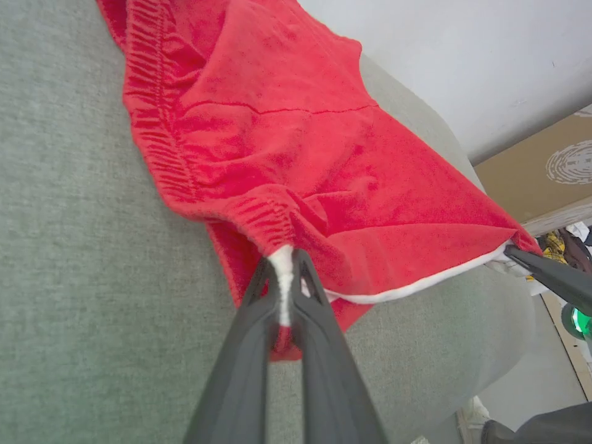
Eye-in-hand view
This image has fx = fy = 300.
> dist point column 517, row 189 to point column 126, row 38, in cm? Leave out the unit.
119.8
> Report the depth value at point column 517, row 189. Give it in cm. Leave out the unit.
100.4
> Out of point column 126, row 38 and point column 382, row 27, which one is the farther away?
point column 382, row 27
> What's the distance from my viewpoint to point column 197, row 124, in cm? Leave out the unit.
14.6
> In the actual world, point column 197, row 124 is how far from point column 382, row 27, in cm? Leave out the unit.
59.9
